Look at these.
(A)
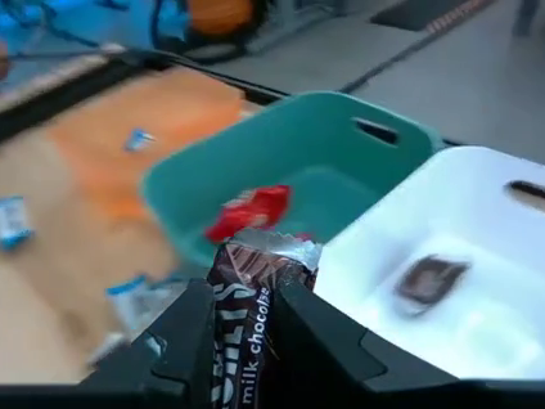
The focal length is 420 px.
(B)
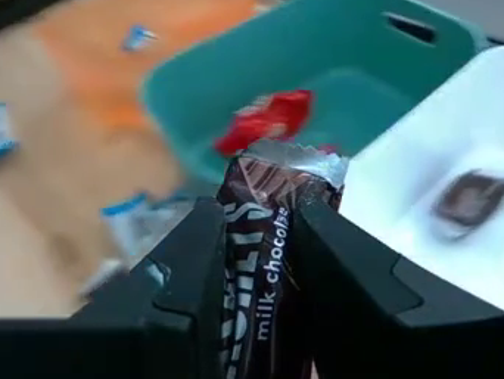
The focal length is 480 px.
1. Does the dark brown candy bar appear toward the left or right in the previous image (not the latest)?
right
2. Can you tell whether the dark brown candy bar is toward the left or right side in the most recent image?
right
